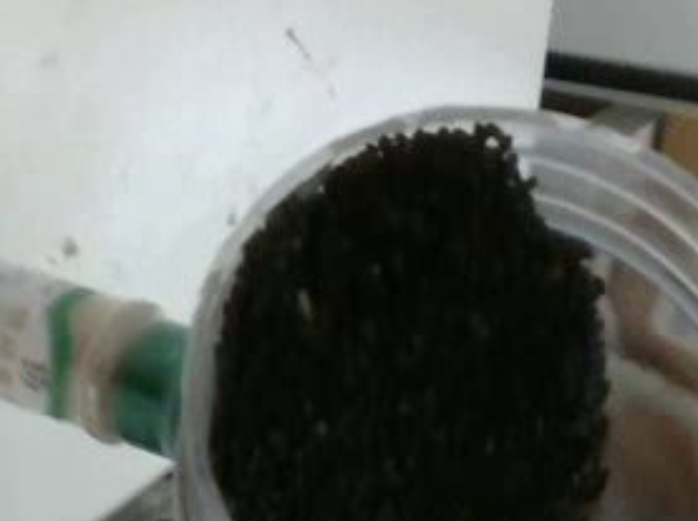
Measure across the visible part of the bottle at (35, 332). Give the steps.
Actual span ≈ 3.4 cm
Edges: (13, 401), (54, 277)
Span in pixels = √((54 - 13)² + (401 - 277)²) = 131 px
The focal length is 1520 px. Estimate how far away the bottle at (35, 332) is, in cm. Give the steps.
Distance = focal length × actual span / span in pixels = 1520 × 3.4 / 131 = 39.5 cm
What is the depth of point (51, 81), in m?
0.449
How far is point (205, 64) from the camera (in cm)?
51.6
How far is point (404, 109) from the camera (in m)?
0.660
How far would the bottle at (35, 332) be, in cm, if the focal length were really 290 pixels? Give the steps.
Distance = focal length × actual span / span in pixels = 290 × 3.4 / 131 = 7.5 cm
